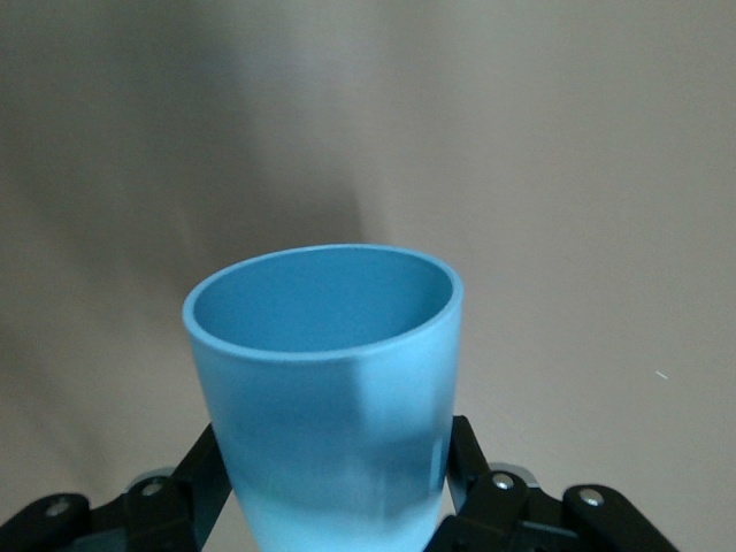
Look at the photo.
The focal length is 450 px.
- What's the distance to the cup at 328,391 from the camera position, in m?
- 0.106 m.
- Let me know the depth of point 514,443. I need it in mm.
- 231 mm.
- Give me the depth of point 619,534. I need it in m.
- 0.092 m.
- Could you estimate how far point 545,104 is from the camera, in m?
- 0.224 m.
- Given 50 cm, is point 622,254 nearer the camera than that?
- Yes.
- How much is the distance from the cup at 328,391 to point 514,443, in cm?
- 16.2 cm.
